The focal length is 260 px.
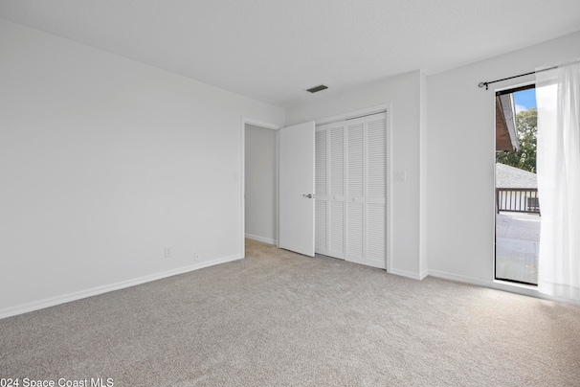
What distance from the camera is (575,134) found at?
2374 millimetres

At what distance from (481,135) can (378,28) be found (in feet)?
5.55

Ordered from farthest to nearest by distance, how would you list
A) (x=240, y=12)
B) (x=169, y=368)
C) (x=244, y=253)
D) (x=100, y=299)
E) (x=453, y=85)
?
1. (x=244, y=253)
2. (x=453, y=85)
3. (x=100, y=299)
4. (x=240, y=12)
5. (x=169, y=368)

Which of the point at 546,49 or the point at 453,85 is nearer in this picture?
the point at 546,49

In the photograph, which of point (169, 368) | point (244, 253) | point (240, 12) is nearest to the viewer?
point (169, 368)

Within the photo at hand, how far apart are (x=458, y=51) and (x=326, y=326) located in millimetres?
2999

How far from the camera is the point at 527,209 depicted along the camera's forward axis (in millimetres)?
3059

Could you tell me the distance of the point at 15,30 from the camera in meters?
2.30

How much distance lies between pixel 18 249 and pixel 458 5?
4170 millimetres

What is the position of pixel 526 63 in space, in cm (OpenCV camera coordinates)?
(241, -132, 270)

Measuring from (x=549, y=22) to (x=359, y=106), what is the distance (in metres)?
1.94

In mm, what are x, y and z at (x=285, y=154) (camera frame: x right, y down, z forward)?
(-75, -675, 4611)

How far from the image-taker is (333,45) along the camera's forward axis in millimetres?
2650

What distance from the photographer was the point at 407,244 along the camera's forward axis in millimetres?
3295

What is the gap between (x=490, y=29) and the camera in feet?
7.78

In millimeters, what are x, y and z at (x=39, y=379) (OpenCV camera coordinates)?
(-1431, 1065, 1496)

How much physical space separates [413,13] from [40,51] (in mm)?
3300

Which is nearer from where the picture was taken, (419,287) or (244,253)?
(419,287)

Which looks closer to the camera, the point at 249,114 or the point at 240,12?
the point at 240,12

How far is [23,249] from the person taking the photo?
91.3 inches

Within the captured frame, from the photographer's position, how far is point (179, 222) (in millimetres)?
3382

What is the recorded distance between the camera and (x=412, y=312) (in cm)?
231

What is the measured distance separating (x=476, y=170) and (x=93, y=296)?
4306mm
